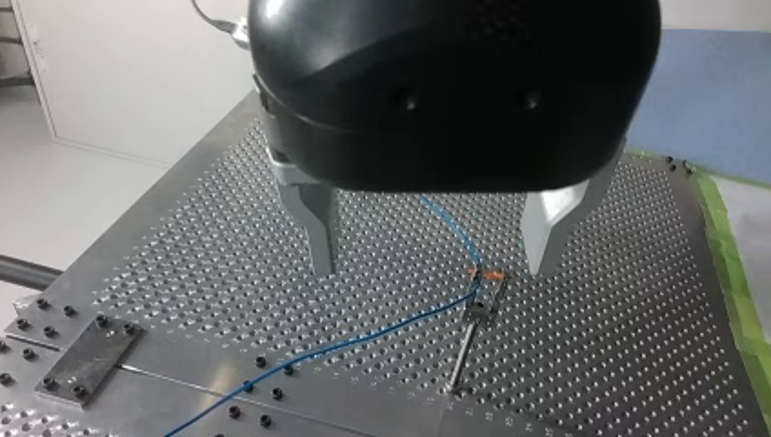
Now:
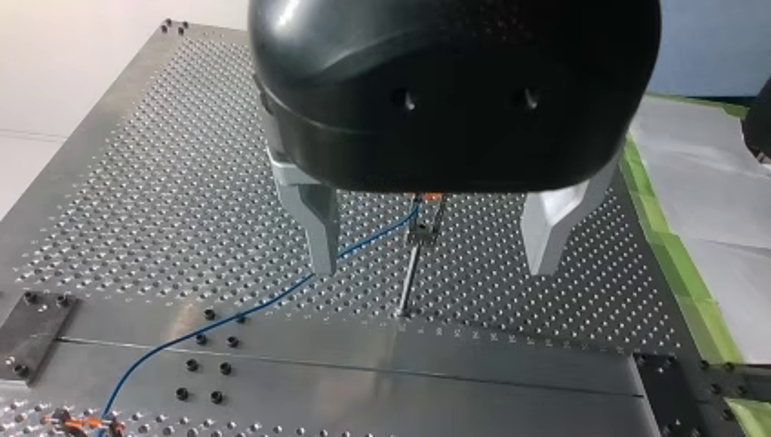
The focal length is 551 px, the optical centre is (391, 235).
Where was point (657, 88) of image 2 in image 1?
[759, 177]
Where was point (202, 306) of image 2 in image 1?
[255, 353]
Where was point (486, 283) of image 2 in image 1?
[548, 370]
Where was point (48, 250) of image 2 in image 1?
[126, 277]
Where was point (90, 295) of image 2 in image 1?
[154, 327]
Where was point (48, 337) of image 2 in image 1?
[109, 363]
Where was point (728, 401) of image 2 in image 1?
out of view
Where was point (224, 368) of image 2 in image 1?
[264, 421]
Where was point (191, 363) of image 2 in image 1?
[234, 410]
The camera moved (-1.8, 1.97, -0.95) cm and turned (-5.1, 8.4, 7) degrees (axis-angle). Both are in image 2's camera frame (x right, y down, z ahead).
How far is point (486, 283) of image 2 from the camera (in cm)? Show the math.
In image 1: (548, 370)
Lens distortion: small
Corrected for the turn = (548, 370) rotated by (5.1, -8.4, -7) degrees = (473, 301)
Parallax in y = 301 - 283 = 18 px
Pixels from centre = 301 - 235 = 66 px
Depth = (focal length * move down - pixels from centre * move ahead) / parallax = (551 * 1.97 - 66 * (-0.95)) / 18 = (1085.47 - (-62.7)) / 18 = 1148.17 / 18 = 63.8 cm
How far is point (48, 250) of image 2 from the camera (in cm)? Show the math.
In image 1: (126, 277)
Lens distortion: small
Corrected for the turn = (126, 277) rotated by (5.1, -8.4, -7) degrees = (25, 269)
Parallax in x = 25 - 48 = -23 px
Pixels from centre = 25 - 391 = -366 px
Depth = (focal length * move right - pixels from centre * move ahead) / parallax = (551 * (-1.8) - (-366) * (-0.95)) / (-23) = (-991.8 - 347.7) / (-23) = -1339.5 / (-23) = 58.2 cm
